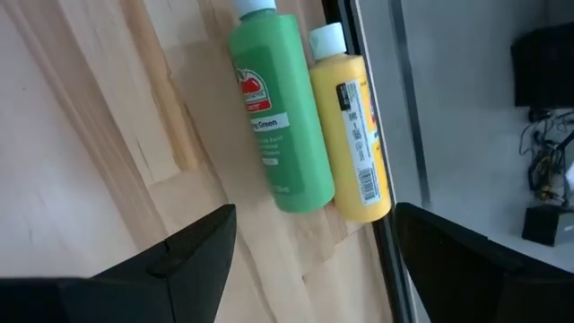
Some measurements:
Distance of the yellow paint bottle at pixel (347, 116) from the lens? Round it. 0.23 m
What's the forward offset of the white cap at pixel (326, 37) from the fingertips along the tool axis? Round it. 0.14 m
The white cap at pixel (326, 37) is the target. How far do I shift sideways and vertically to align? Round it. right 0.02 m, up 0.07 m
